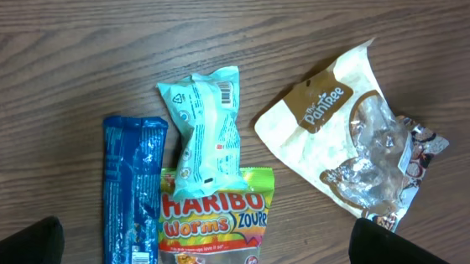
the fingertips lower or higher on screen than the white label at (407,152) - lower
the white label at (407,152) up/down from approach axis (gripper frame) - 9 centimetres down
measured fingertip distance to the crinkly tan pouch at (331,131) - 26 centimetres
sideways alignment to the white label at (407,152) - 25 centimetres right
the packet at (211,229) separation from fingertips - 18 centimetres
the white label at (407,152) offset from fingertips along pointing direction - 22 centimetres
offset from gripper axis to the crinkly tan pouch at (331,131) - 14 centimetres right / 6 centimetres down
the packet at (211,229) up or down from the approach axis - down
